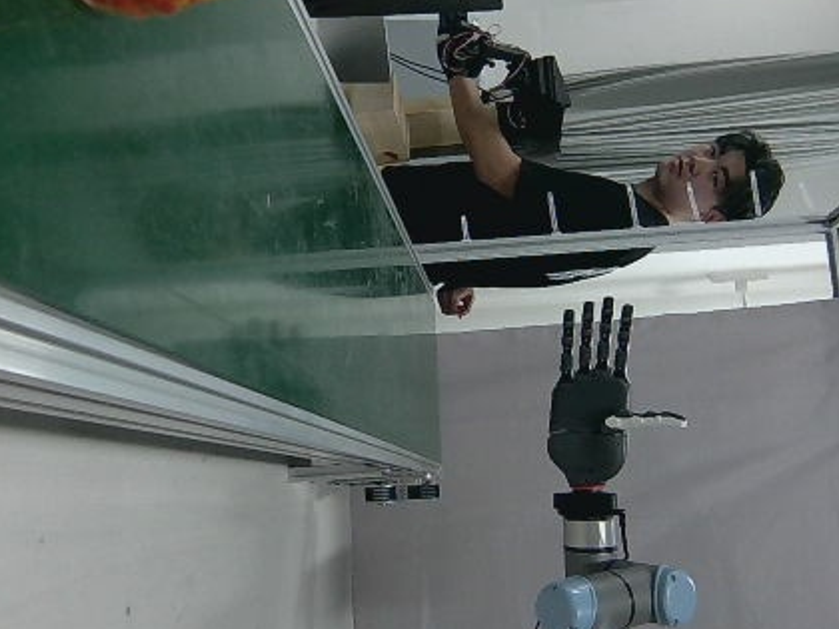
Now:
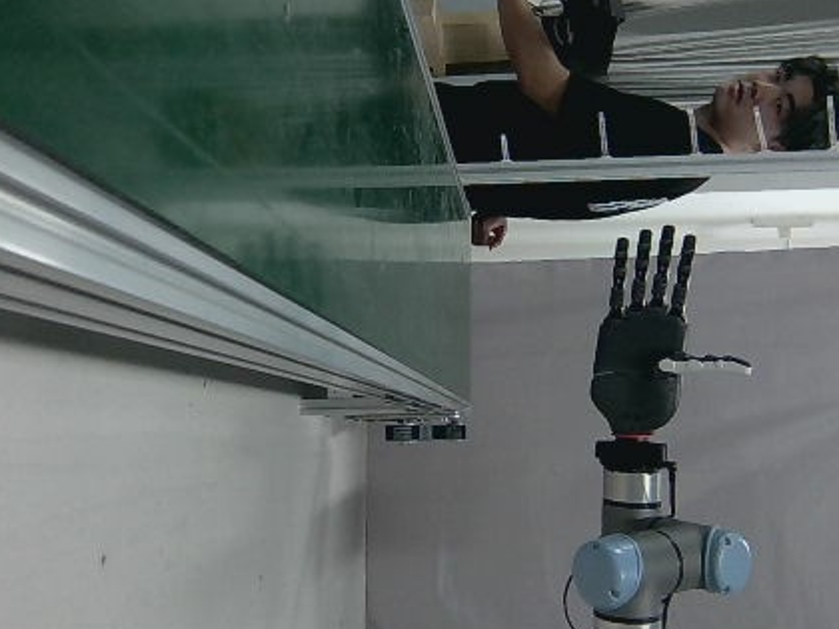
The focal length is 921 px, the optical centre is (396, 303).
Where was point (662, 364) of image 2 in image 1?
[608, 421]
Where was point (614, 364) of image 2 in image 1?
[567, 423]
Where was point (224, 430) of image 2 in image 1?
[222, 498]
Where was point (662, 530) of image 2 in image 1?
[615, 571]
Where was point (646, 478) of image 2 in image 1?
[600, 525]
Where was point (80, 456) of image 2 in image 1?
[109, 524]
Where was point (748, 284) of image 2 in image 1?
[690, 343]
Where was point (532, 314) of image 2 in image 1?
[497, 379]
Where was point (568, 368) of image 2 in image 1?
[532, 427]
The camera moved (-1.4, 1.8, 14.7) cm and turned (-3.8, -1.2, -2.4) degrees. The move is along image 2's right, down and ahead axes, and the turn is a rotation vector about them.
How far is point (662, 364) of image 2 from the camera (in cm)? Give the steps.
Same point in image 1: (608, 421)
Lens distortion: small
Without the rotation = (608, 421) rotated by (3.8, 1.2, 2.4) degrees = (623, 369)
Disparity in x = 623 − 662 = -39 px
Pixels from centre = 623 − 396 = 227 px
Depth = (focal length × move right − pixels from centre × move ahead) ÷ disparity = (921 × (-1.4) − 227 × 14.7) ÷ (-39) = (-1289.4 − 3336.9) ÷ (-39) = -4626.3 ÷ (-39) = 118.6 cm
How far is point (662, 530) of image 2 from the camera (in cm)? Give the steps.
Same point in image 1: (615, 571)
Lens distortion: small
Without the rotation = (615, 571) rotated by (3.8, 1.2, 2.4) degrees = (621, 516)
Disparity in x = 621 − 662 = -41 px
Pixels from centre = 621 − 396 = 225 px
Depth = (focal length × move right − pixels from centre × move ahead) ÷ disparity = (921 × (-1.4) − 225 × 14.7) ÷ (-41) = (-1289.4 − 3307.5) ÷ (-41) = -4596.9 ÷ (-41) = 112.1 cm
